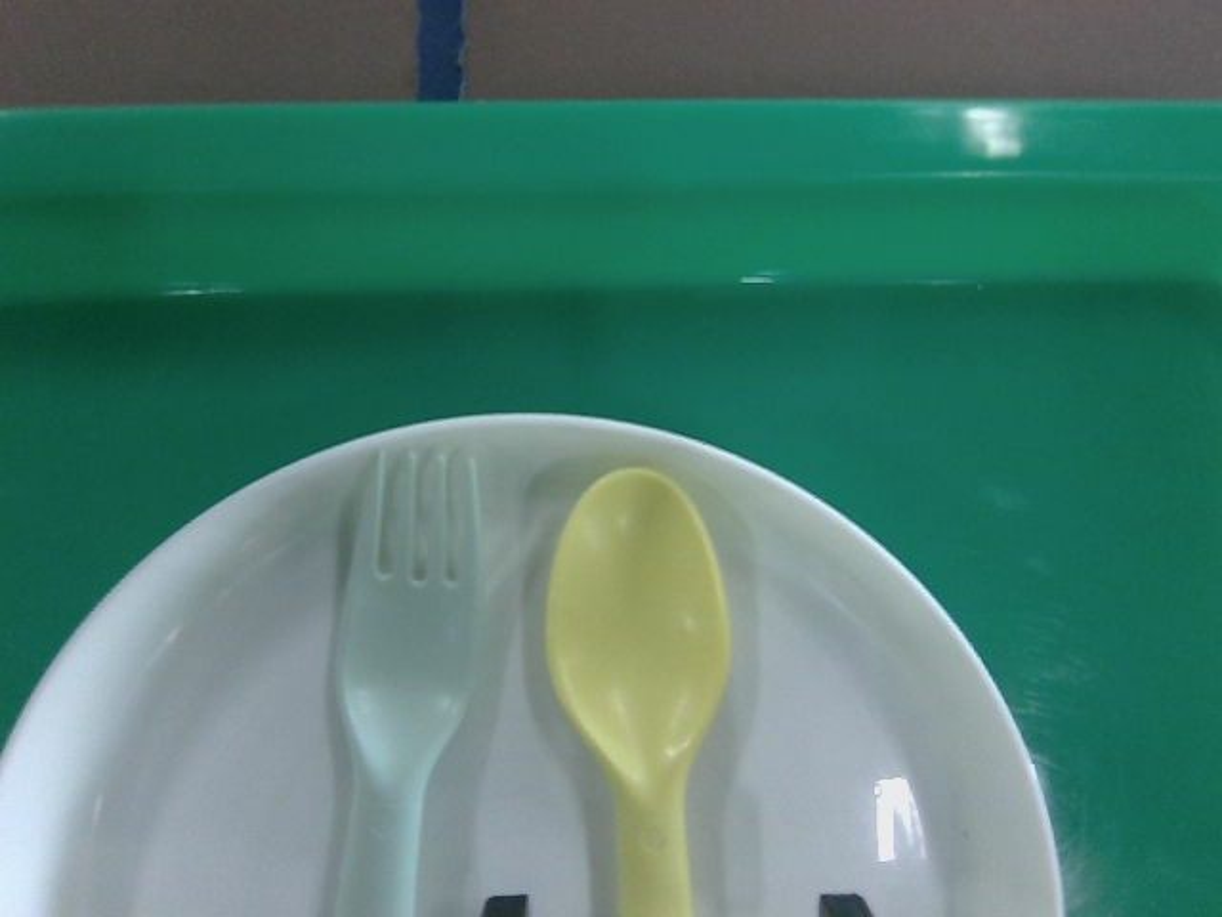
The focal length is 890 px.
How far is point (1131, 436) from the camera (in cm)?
17.9
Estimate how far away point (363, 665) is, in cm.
15.8
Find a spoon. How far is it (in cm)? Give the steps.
Location: (638, 621)
Edges: (556, 692), (722, 692)
Apparent size = 722 − 556 = 166 px
Real size ≈ 3.0 cm
Depth = focal length × real size ÷ apparent size = 890 × 3.0 ÷ 166 = 16.1 cm
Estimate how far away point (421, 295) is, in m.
0.170
